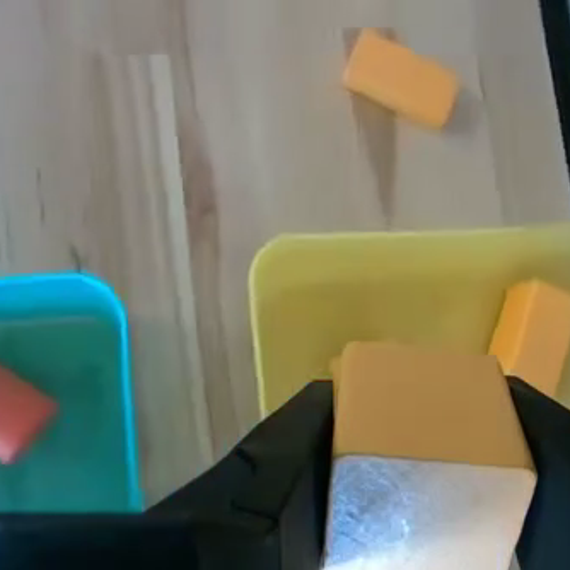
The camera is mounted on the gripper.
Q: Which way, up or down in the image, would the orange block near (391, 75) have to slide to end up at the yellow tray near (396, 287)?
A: Down
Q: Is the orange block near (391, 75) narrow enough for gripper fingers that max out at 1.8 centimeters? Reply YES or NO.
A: NO
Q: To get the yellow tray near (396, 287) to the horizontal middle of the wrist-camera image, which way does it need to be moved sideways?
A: Left
